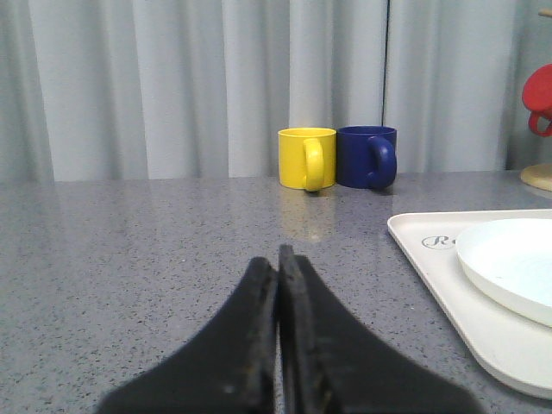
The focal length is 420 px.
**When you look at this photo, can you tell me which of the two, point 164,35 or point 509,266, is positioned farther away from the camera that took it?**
point 164,35

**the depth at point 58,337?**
29.4 cm

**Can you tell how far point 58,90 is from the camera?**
67.6 cm

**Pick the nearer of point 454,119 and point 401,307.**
point 401,307

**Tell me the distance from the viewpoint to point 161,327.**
30.1 cm

